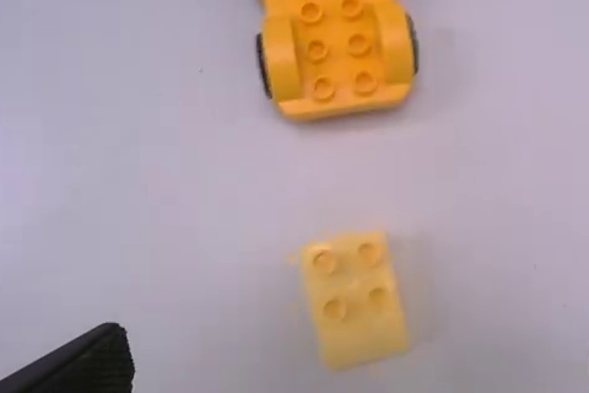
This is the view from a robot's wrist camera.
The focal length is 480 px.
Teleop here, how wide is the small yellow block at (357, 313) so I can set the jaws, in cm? 3.2
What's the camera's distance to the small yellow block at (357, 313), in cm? 17.1
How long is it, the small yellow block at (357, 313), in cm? 4.6
